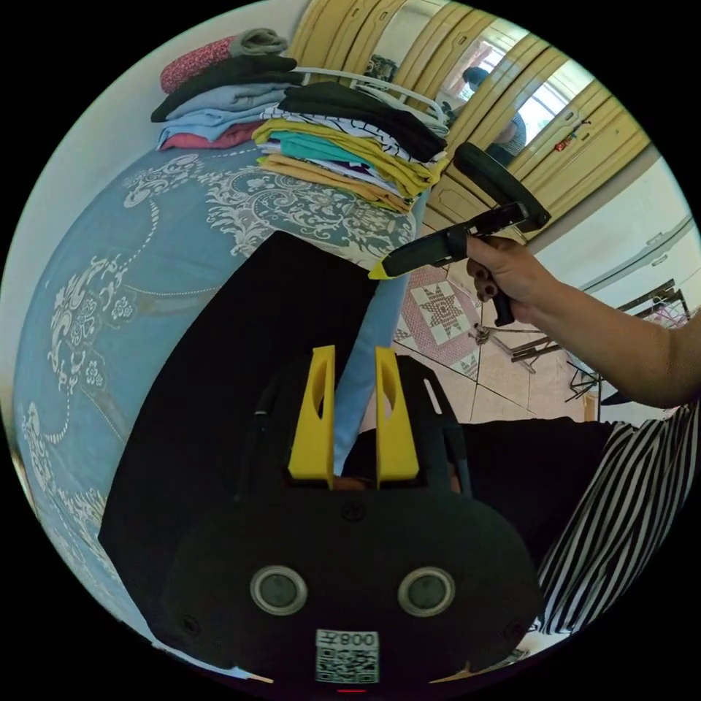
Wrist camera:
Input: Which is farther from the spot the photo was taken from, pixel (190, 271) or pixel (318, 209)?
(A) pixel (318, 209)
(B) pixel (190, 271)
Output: (A) pixel (318, 209)
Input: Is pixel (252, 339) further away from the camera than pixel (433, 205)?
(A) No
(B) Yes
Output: (A) No
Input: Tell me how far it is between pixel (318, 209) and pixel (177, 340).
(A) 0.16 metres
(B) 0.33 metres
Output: (B) 0.33 metres
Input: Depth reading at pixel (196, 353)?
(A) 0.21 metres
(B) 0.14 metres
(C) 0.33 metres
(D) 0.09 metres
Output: (A) 0.21 metres
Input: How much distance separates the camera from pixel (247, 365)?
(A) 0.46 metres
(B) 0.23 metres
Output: (B) 0.23 metres
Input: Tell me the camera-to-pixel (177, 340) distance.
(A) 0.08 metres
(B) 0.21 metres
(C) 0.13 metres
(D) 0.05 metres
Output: (B) 0.21 metres
